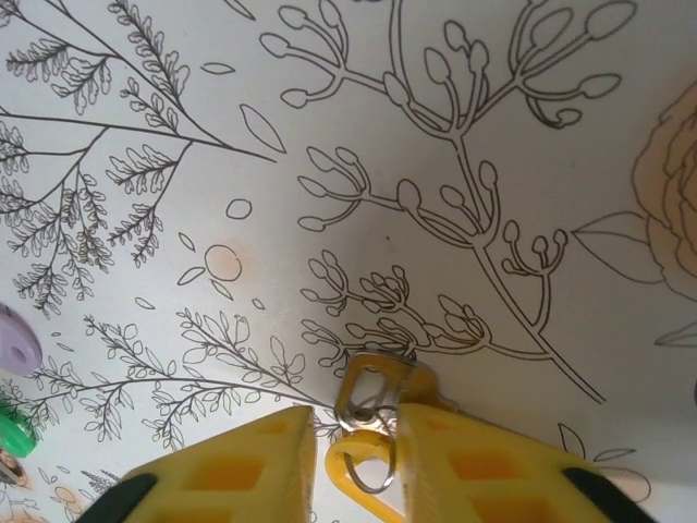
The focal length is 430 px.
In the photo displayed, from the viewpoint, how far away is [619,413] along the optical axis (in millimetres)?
80

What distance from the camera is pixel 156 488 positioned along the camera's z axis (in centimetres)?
6.0

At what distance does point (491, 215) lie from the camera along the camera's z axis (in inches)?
2.86

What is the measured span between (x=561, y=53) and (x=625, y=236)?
3.0 cm

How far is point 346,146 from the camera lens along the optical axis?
0.075 m

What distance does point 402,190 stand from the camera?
0.076m

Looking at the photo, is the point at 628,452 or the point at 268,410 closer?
the point at 628,452

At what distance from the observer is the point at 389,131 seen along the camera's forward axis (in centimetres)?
7.2

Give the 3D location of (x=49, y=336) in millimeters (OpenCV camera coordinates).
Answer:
(-87, 22, 121)

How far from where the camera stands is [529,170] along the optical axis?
0.068 metres

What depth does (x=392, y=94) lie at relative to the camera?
0.070 metres

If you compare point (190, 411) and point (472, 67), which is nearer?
point (472, 67)

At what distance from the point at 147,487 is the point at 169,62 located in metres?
0.072

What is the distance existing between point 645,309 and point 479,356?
0.029 metres

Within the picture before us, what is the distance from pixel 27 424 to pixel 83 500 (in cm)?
3.5

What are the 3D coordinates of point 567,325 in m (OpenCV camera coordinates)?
(0.039, 0.012, 0.076)

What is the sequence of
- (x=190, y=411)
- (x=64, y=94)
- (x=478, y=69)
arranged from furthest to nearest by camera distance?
(x=190, y=411)
(x=64, y=94)
(x=478, y=69)

